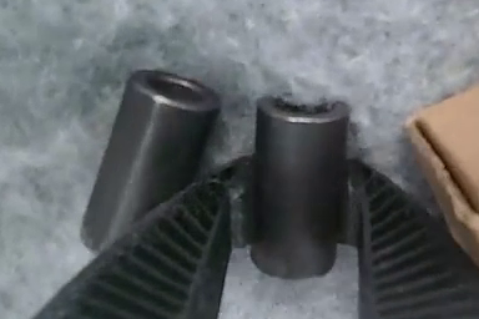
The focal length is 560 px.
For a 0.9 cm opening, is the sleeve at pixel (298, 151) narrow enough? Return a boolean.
False
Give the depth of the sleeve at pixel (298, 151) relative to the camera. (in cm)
11.1 cm
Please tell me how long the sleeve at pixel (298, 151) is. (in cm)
3.8 cm
